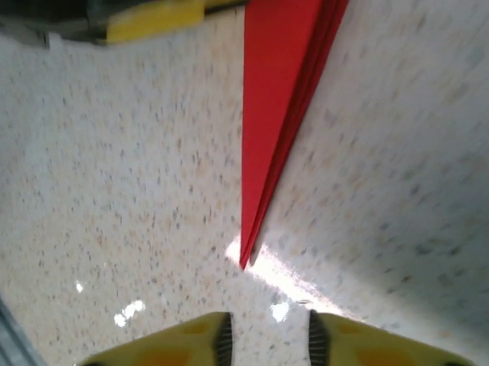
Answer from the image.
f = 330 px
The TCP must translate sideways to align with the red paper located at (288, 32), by 0.7 cm to the right.
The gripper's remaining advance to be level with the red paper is 8.2 cm.
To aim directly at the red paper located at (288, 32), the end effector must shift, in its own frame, up.
